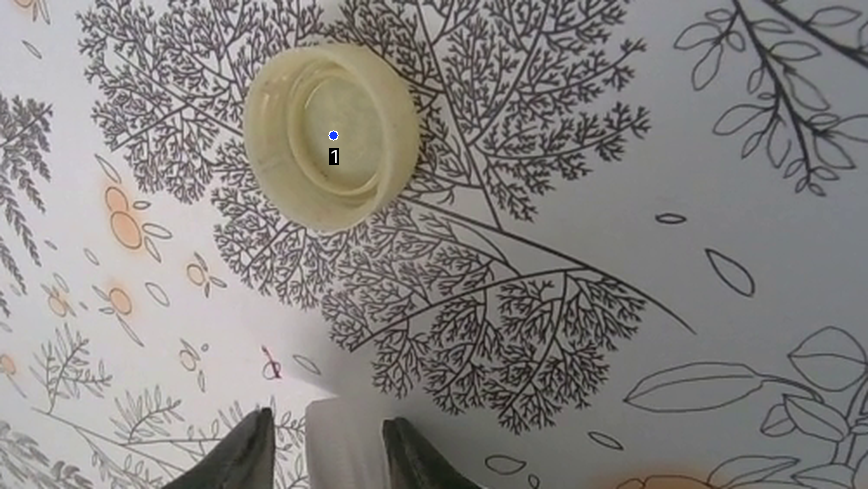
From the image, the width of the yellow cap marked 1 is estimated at 0.031 m.
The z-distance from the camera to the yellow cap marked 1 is 0.125 m.
